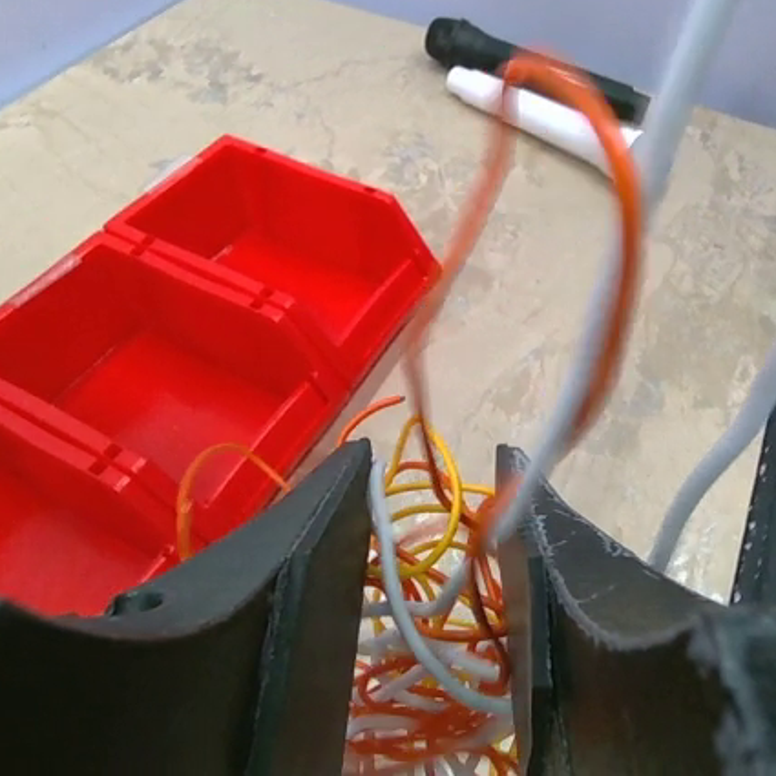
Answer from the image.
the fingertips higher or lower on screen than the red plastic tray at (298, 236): Lower.
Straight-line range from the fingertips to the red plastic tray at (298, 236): 413 millimetres.
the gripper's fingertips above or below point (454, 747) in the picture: Above.
